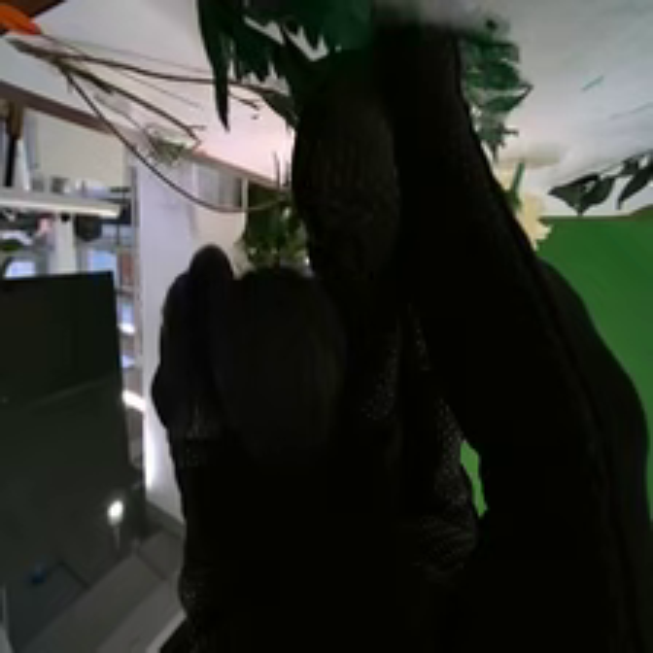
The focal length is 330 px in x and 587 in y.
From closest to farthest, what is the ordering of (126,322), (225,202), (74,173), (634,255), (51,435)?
(51,435) → (634,255) → (74,173) → (225,202) → (126,322)

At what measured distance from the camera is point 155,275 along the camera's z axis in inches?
123.27

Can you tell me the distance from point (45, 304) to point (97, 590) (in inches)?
125.32

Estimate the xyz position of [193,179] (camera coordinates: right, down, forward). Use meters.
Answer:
(-1.147, -0.688, 2.772)

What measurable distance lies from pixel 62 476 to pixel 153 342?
106.61 inches

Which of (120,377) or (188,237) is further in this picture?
(188,237)

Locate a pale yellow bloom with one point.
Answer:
(529, 217)

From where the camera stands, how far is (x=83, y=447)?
2.596ft

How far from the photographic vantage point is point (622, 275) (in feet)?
3.644

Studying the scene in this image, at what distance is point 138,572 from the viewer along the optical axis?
3.107m

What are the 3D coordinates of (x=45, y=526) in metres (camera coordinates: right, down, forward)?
(-0.628, 0.251, 0.721)

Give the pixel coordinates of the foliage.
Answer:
[223,51]

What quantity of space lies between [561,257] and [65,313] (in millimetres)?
1513

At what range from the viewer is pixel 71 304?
76.5 cm

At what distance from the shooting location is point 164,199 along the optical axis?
2999 millimetres

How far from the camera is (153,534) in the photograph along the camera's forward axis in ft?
11.097

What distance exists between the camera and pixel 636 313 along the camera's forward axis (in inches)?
43.52

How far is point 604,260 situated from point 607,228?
6.2 centimetres
